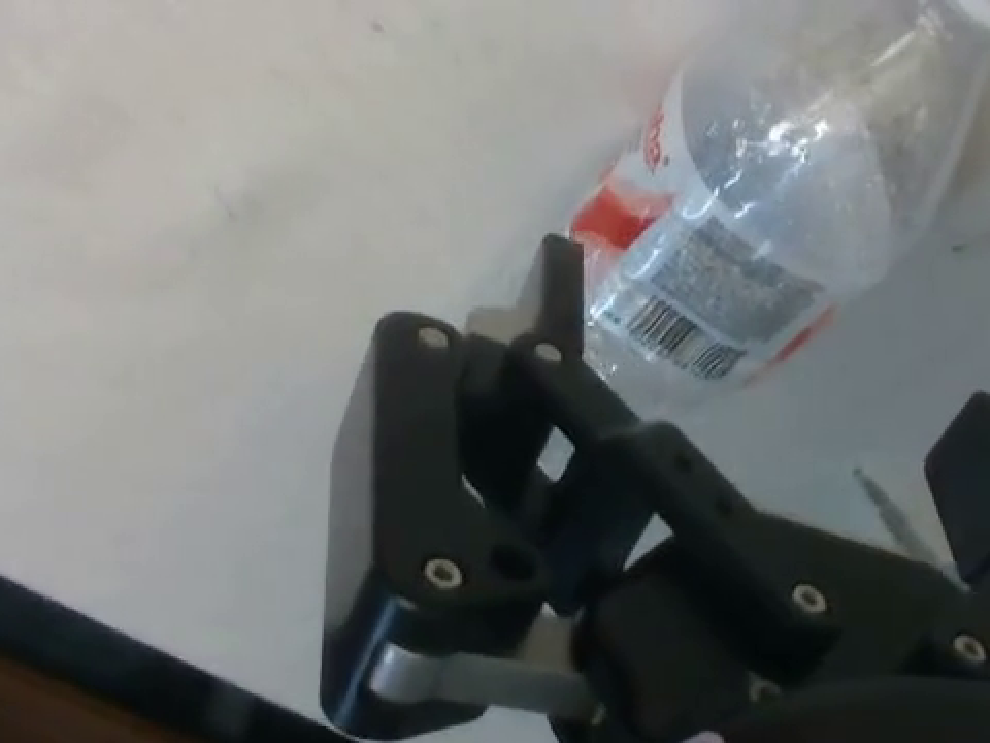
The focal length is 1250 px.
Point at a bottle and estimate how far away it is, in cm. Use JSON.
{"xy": [793, 199], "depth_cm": 26.3}
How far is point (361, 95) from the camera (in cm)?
33.3
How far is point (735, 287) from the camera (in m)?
0.281
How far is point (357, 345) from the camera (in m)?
0.416
